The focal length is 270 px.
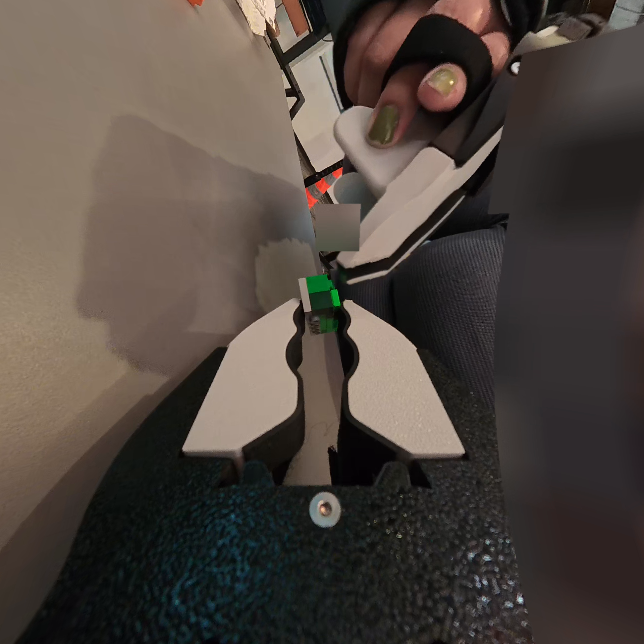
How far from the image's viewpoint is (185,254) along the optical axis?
135mm

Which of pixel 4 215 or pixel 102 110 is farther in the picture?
pixel 102 110

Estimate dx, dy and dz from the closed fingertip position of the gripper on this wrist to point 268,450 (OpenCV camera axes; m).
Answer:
(-0.014, 0.041, -0.076)

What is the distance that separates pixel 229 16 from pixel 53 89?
429 millimetres

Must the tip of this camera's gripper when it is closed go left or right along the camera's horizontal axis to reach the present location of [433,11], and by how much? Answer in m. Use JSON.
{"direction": "right", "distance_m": 0.043}

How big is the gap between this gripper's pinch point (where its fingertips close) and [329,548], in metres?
0.11

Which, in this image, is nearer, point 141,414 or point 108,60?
point 141,414

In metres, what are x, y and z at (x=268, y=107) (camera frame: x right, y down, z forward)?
(-0.079, -0.316, 0.399)

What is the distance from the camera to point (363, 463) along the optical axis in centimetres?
7.5

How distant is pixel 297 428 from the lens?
0.235 ft

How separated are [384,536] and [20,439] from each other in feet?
0.28

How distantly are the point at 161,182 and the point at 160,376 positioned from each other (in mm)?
100

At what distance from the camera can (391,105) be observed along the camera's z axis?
10.9 centimetres

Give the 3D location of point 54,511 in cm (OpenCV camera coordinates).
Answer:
(-6.4, 4.5, 6.5)

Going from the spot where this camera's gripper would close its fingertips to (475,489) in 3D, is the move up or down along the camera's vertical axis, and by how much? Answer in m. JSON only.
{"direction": "down", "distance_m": 0.044}

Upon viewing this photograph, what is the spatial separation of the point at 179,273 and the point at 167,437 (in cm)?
8.5

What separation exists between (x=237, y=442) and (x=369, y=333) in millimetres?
58

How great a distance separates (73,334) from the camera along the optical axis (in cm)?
8.0

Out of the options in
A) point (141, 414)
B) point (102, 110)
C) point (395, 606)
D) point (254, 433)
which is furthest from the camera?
point (102, 110)

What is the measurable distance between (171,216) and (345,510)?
0.481 feet

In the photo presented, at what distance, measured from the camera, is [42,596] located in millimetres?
59

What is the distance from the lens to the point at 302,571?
0.04 metres

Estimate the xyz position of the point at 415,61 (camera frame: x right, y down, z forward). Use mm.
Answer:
(35, -98, 102)

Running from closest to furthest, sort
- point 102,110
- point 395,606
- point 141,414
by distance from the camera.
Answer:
point 395,606, point 141,414, point 102,110

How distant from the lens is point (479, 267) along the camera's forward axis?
0.27 metres

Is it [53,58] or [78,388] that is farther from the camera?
[53,58]

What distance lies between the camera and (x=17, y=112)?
87 mm
